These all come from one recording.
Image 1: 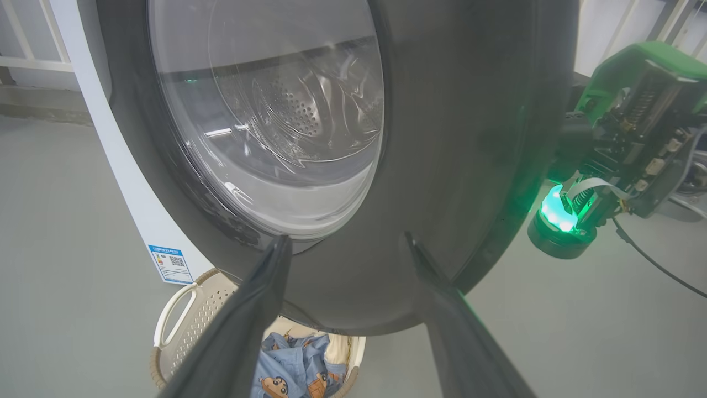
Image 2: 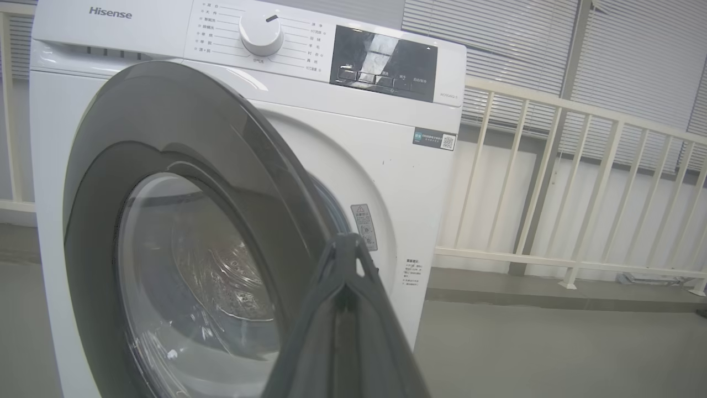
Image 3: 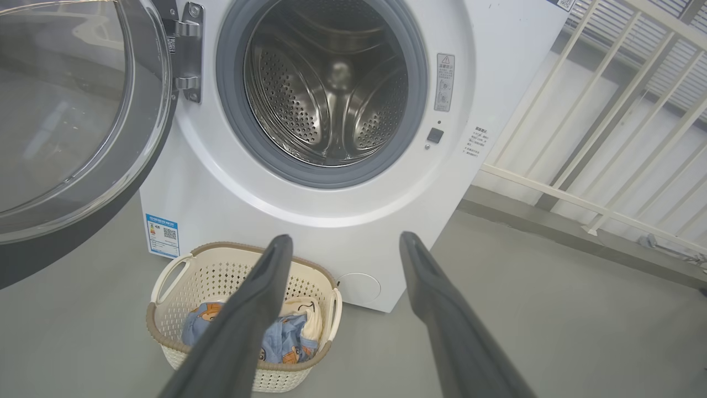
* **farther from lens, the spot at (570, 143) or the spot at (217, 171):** spot at (570, 143)
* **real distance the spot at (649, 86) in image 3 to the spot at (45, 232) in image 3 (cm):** 175.0
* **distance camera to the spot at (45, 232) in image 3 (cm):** 19.3
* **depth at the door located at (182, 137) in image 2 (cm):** 19.5
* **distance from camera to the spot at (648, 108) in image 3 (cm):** 111.4
